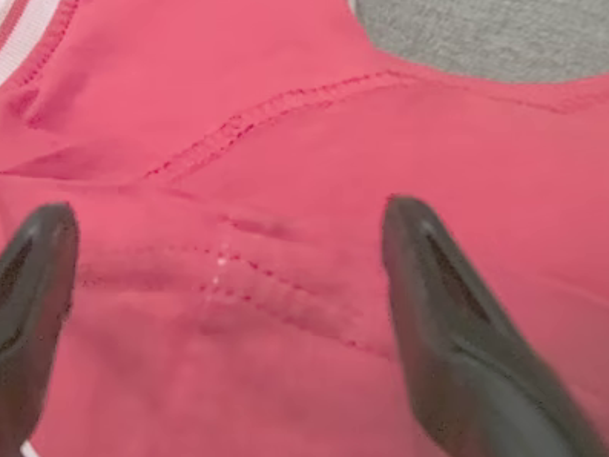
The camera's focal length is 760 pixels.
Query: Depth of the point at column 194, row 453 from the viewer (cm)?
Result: 13.7 centimetres
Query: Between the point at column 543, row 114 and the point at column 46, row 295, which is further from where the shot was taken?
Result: The point at column 543, row 114
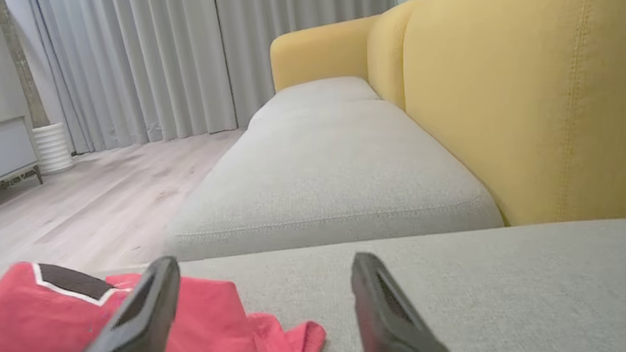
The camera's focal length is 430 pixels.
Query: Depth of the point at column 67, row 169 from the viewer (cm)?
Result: 330.6 centimetres
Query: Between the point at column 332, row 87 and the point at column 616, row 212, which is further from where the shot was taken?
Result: The point at column 332, row 87
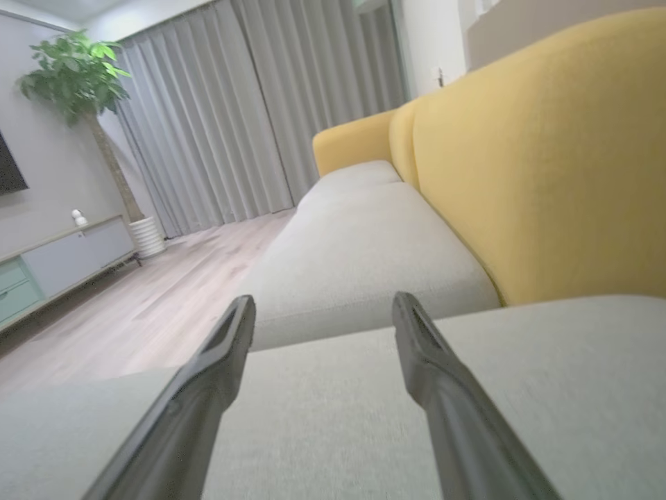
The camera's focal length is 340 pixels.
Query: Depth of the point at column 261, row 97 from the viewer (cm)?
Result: 360.4 centimetres
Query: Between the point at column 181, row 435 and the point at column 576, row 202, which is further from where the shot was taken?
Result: The point at column 576, row 202
